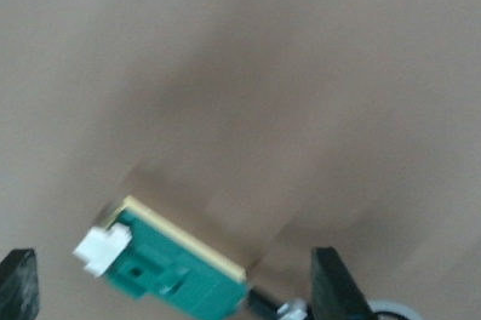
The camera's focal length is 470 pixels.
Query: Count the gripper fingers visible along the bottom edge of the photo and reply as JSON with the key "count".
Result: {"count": 2}
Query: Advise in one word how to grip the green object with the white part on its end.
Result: Gently
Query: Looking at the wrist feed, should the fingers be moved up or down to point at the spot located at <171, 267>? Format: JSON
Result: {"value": "down"}
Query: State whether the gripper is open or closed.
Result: The gripper is open.
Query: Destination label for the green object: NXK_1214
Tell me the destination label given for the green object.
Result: The destination label for the green object is NXK_1214.
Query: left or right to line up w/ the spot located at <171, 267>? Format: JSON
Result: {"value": "left"}
